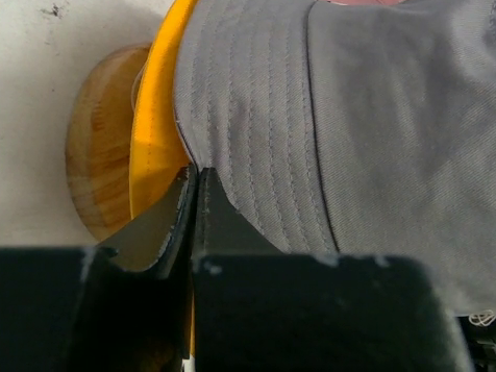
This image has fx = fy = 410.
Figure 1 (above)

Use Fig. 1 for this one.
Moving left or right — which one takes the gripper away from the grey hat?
left
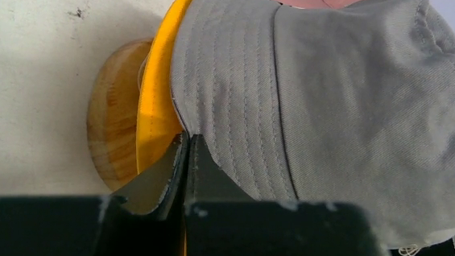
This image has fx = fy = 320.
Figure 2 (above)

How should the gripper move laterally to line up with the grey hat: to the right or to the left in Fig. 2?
right
